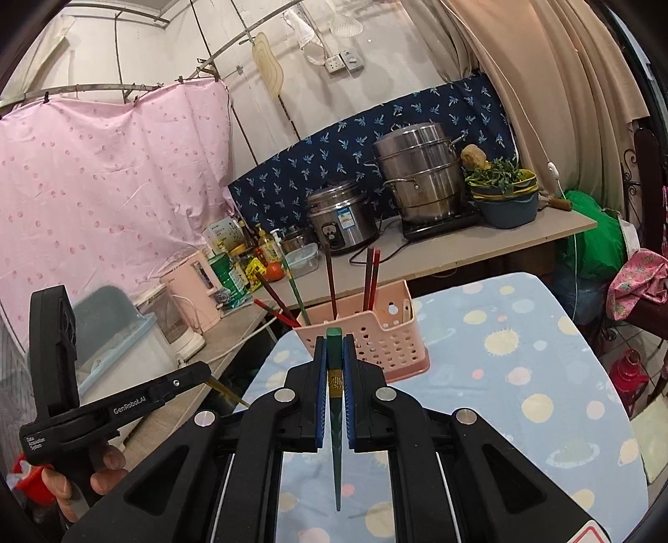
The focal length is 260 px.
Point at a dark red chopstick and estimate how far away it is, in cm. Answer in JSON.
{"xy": [374, 272], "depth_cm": 34.4}
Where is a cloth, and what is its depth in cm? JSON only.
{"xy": [135, 180], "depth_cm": 75.0}
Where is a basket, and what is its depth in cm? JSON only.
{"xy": [386, 342], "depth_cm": 37.5}
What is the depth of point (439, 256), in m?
0.680
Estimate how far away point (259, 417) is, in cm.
6.5
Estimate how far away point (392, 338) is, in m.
0.372
